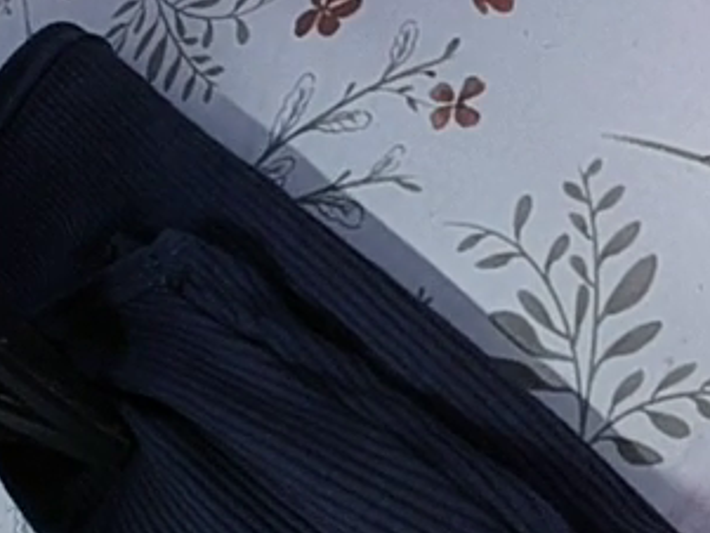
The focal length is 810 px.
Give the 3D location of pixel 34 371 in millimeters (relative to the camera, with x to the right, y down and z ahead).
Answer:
(-56, 17, 131)

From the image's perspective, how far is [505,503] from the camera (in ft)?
0.35

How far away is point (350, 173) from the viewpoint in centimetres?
15.4

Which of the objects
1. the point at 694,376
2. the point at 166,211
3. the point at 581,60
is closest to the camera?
the point at 694,376

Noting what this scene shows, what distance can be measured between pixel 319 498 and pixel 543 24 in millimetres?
95

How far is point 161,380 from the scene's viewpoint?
142 millimetres

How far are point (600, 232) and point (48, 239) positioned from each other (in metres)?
0.12

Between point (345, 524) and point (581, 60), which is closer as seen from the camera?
point (345, 524)

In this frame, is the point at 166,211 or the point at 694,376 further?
the point at 166,211

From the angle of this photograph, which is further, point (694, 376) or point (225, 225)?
point (225, 225)

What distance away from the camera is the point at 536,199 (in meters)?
0.13

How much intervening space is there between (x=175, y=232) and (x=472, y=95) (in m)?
0.06

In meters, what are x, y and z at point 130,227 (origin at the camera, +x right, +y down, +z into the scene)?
(-0.048, -0.009, 0.167)

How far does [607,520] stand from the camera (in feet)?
0.34

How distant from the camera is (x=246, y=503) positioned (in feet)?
0.41

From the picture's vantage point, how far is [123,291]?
15.4cm

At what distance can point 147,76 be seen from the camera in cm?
19.9

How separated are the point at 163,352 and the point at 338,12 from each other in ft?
0.27

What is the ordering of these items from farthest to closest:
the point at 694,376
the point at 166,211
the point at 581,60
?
the point at 166,211
the point at 581,60
the point at 694,376

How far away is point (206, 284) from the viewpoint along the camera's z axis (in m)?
0.14

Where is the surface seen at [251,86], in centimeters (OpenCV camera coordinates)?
(-2.3, -4.1, 17.7)

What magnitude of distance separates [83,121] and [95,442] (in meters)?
0.08

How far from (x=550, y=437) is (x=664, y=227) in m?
0.04
